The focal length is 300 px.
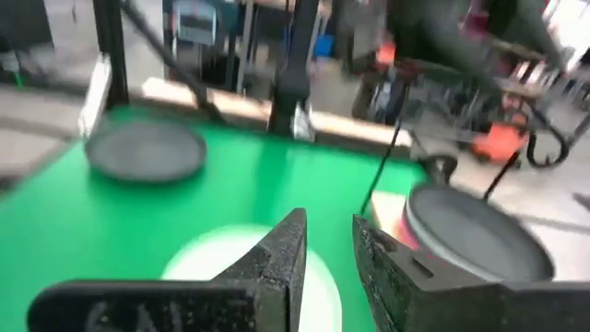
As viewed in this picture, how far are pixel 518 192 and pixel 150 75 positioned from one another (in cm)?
335.6

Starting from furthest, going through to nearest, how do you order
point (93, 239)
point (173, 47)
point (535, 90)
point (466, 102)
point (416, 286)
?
point (466, 102) → point (535, 90) → point (173, 47) → point (93, 239) → point (416, 286)

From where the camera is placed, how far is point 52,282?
0.310 meters

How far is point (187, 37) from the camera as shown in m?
2.276

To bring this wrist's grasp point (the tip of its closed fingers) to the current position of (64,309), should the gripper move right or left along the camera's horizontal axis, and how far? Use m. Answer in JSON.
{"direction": "left", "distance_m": 0.039}

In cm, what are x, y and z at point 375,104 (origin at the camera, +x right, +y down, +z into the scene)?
(71.7, -56.6, 269.0)

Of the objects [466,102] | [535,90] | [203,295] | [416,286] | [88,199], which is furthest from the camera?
[466,102]

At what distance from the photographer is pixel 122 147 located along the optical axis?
512 mm

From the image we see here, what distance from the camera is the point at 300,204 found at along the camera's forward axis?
0.502 meters

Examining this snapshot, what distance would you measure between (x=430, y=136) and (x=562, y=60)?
3.144m

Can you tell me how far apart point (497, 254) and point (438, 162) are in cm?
34.8

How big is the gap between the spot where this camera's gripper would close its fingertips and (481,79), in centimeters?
16.2

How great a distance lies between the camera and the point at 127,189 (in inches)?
17.36

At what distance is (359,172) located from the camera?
62.0 centimetres

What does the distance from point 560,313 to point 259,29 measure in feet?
9.972

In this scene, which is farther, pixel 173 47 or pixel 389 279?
pixel 173 47

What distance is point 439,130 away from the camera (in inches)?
128.10

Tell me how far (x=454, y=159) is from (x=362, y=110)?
2.219 m

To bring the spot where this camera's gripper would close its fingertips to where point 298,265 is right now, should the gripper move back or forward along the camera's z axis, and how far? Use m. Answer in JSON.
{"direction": "back", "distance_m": 0.035}

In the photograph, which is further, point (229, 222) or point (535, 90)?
point (535, 90)

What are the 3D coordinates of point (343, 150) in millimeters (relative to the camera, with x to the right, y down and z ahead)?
(108, -38, 684)

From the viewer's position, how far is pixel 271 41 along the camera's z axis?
2839 mm

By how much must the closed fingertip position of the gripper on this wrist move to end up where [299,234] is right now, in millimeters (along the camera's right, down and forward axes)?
(-10, 0, -27)

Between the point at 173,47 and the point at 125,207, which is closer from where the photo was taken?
the point at 125,207

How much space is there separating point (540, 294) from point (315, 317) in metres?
0.331

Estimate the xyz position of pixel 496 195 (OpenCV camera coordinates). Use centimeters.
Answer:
(160.3, 22.1, 237.0)

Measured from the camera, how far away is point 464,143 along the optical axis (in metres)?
3.009
